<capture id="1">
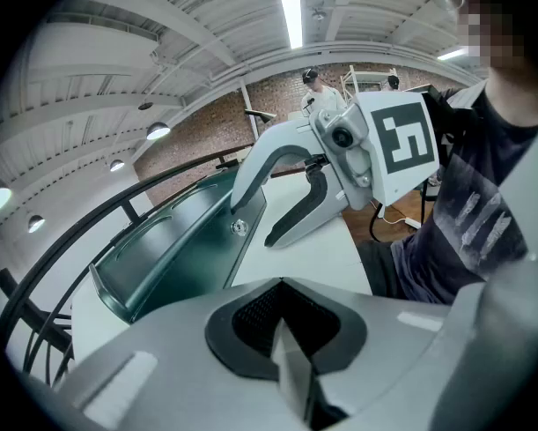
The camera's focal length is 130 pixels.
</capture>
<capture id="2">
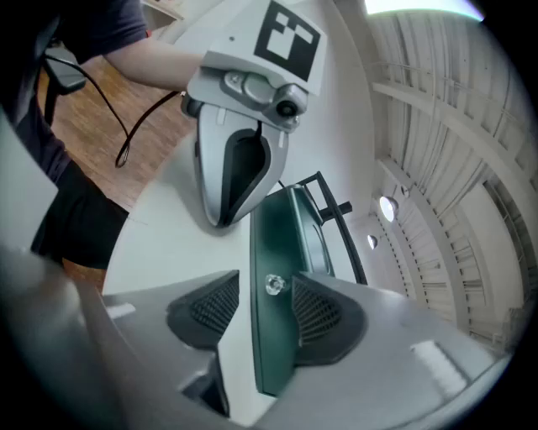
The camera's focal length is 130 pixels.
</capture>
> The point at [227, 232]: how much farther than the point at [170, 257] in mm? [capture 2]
About 56 mm.
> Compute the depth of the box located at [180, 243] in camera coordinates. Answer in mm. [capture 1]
Close to 85 mm.
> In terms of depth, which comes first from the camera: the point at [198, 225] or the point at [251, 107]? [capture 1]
I'd say the point at [198, 225].
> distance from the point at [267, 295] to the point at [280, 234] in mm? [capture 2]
64 mm or so.
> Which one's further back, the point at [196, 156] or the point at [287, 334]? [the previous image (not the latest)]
The point at [196, 156], it's more distant.
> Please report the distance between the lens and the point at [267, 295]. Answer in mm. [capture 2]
Roughly 110 mm.
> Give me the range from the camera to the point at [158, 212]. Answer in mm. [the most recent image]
Maybe 74 mm.
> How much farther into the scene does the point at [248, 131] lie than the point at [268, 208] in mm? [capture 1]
The point at [248, 131] is farther by 2219 mm.
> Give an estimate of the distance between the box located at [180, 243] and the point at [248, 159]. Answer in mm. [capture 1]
It's about 87 mm.
